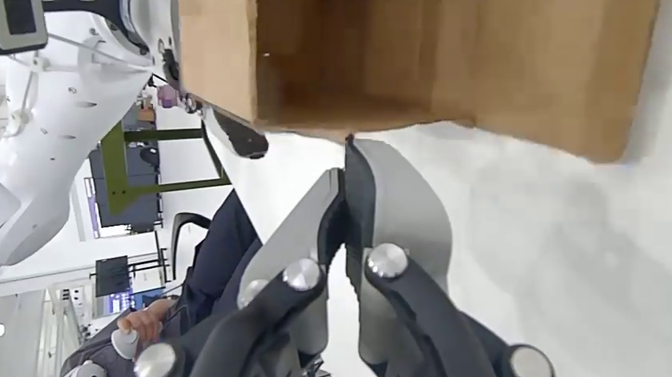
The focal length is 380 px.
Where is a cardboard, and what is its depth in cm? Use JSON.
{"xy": [457, 14], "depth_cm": 13.7}
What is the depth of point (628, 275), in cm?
10.5
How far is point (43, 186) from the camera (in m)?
0.376
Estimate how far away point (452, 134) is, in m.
0.162
